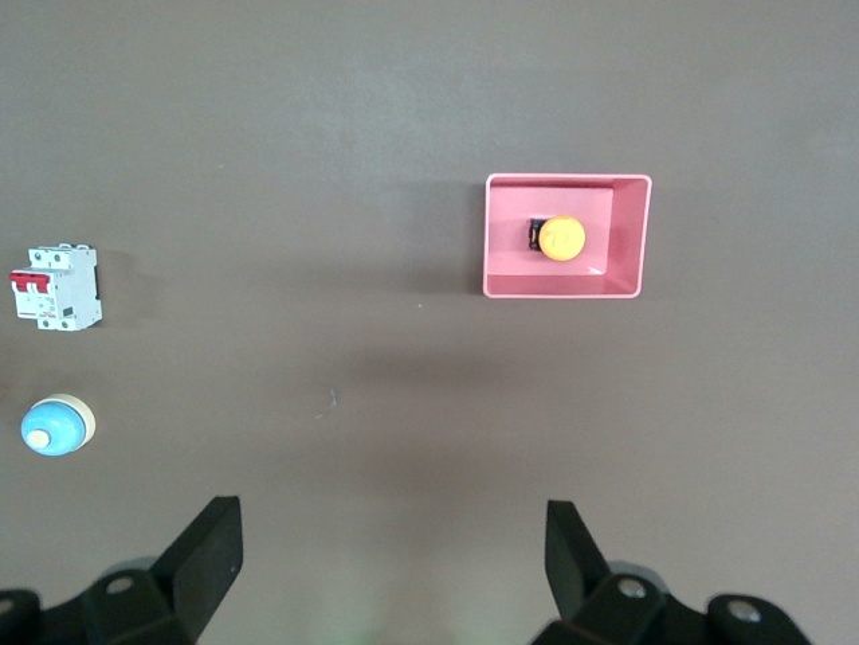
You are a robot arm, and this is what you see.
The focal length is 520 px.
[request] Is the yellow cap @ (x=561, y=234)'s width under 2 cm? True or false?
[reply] False
